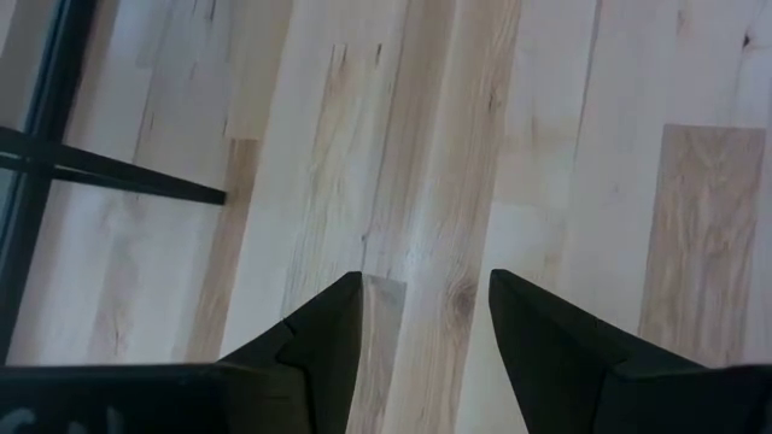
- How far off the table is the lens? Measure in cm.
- 24 centimetres
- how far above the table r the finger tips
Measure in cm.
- 14 centimetres
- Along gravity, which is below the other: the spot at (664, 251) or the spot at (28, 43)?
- The spot at (664, 251)
